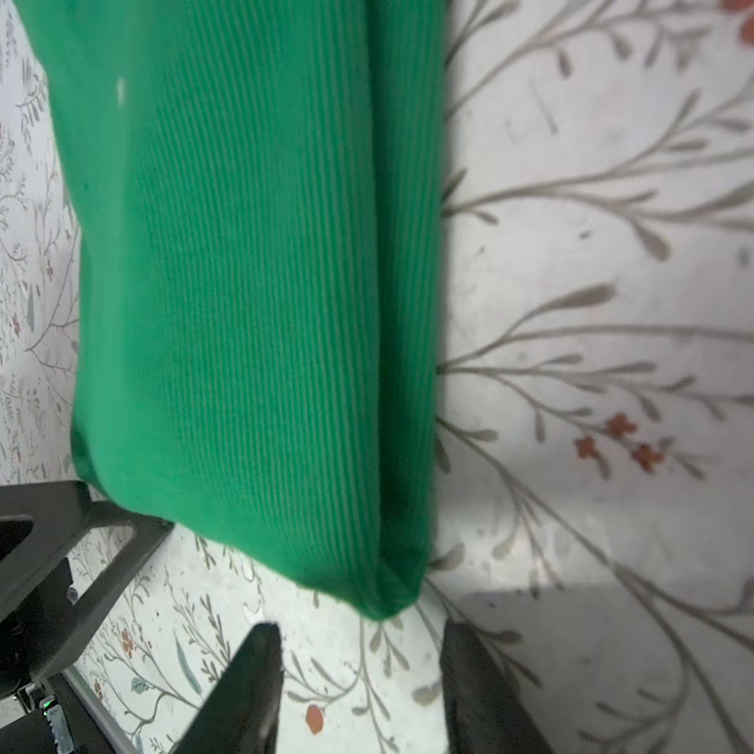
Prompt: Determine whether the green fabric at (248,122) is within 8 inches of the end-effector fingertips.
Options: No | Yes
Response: Yes

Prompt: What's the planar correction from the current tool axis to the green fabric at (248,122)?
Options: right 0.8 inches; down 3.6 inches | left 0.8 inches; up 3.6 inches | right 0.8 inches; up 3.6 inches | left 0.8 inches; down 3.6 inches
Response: left 0.8 inches; up 3.6 inches

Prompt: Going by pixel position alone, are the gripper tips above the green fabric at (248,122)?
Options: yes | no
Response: no

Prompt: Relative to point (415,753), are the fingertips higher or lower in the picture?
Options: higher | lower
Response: higher

